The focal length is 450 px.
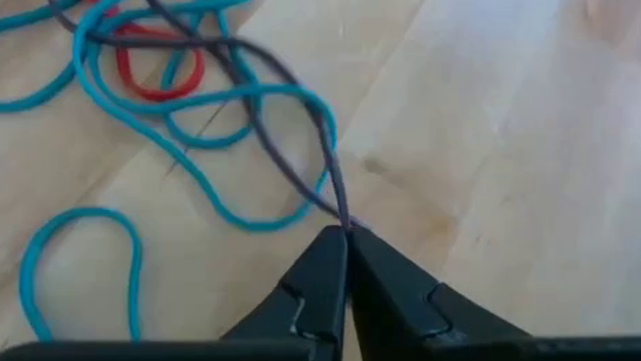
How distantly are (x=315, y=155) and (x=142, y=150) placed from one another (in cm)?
4.8

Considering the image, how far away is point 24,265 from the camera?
10.6 cm

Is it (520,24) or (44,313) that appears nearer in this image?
(44,313)

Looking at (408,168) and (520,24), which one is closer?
(408,168)

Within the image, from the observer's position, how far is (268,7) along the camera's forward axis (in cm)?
14.7

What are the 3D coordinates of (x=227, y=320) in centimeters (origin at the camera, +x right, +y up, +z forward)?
(-2.3, -3.5, 11.1)

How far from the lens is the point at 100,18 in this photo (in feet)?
0.431

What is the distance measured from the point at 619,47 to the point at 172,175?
164 mm

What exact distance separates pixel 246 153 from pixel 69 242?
0.167ft

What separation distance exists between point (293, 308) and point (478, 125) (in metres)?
0.100

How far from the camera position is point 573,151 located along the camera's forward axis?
14.5cm

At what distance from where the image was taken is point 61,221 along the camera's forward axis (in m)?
0.112

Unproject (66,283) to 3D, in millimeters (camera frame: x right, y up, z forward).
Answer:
(-62, -25, 109)

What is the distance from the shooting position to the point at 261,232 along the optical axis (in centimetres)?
12.0

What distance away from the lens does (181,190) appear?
12.1 cm

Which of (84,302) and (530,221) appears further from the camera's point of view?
(530,221)

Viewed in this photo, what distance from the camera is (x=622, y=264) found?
13.4 centimetres
